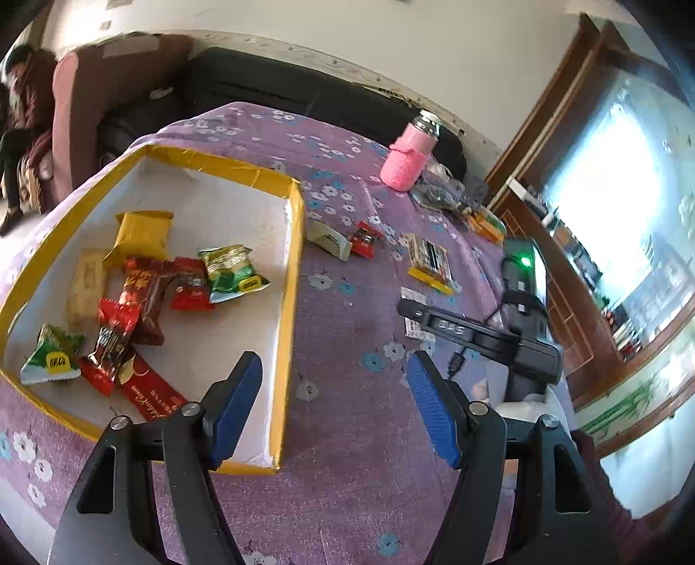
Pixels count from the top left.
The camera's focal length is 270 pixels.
Estimate the distance from the camera to the spot at pixel 338,71. Report lengths in feet. Round it. Leave out the unit. 4
camera to the spot at pixel 364,75 distance pls
Report lengths in feet. Round it. Leave out the unit. 4
What's the depth of the spot at pixel 447,204 in this frame (feet)? Round it. Leave out the unit. 2
Compared to the spot at pixel 405,320, how much farther from the lens is the spot at pixel 442,152 (feet)? Round it. Leave out the unit. 4
How far apart, point to point, are the spot at pixel 504,121 and the spot at pixel 364,75 (feet)? Round it. Leave out the unit. 3
how far apart the spot at pixel 405,320 and the spot at pixel 458,90
Report lengths in feet. Round it. Leave out the unit. 6
